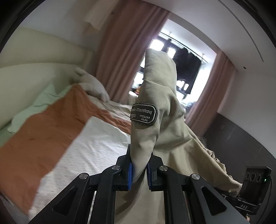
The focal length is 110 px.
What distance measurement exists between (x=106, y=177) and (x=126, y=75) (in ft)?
5.28

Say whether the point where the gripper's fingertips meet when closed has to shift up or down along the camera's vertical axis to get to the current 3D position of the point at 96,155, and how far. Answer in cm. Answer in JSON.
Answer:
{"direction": "down", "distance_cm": 20.5}

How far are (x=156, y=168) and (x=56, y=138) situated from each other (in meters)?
0.73

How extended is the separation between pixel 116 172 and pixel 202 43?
2443mm

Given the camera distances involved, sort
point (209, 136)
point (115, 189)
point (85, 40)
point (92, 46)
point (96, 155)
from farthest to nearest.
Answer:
point (209, 136) > point (92, 46) > point (85, 40) > point (96, 155) > point (115, 189)

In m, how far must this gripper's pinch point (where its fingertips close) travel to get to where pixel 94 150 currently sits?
0.64

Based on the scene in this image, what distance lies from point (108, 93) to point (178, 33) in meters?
1.95

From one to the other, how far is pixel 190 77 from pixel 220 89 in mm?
689

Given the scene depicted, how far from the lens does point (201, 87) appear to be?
1.98 meters

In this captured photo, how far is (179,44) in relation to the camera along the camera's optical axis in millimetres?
1777

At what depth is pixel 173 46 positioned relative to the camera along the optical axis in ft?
6.25

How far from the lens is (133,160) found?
8.7 centimetres

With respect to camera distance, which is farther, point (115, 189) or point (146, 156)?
point (146, 156)

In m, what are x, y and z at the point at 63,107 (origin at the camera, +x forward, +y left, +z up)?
(0.757, 0.658, 0.104)

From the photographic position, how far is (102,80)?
1.53 m

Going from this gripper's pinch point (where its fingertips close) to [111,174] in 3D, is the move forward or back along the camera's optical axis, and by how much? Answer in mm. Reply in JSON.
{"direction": "back", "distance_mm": 62}

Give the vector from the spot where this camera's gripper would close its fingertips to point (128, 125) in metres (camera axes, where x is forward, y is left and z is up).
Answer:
(0.918, 0.102, -0.023)

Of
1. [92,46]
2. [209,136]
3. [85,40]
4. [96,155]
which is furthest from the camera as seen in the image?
[209,136]

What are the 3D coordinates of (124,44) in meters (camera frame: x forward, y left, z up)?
(1.300, 0.210, 1.133)

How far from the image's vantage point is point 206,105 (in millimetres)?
1699

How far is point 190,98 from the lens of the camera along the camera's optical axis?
7.646 ft

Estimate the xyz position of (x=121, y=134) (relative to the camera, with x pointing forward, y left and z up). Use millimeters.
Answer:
(922, 151, -136)

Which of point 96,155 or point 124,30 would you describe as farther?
point 124,30

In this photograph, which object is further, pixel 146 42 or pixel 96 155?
pixel 146 42

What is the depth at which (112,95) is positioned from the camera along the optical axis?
1.64 m

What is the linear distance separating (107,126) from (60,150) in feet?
1.54

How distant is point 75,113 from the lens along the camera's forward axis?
31.11 inches
